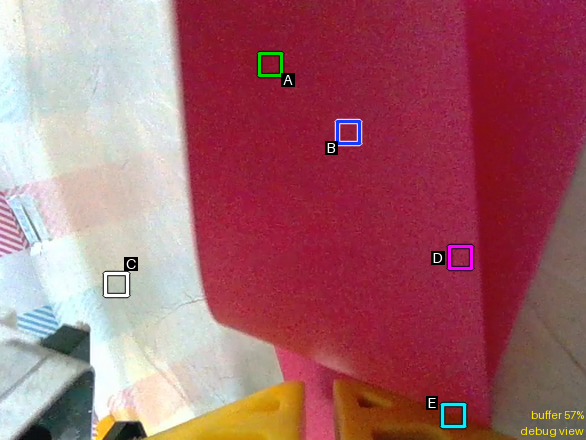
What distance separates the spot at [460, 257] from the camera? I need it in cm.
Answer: 5.8 cm.
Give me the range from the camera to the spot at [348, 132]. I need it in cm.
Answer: 6.6 cm.
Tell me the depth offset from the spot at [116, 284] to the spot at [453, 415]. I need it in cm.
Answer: -16.4 cm.
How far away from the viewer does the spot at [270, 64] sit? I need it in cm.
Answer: 7.5 cm.
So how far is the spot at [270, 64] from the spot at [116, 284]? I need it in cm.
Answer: 19.1 cm.
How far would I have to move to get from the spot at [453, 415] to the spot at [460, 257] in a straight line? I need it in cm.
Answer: 3.0 cm.
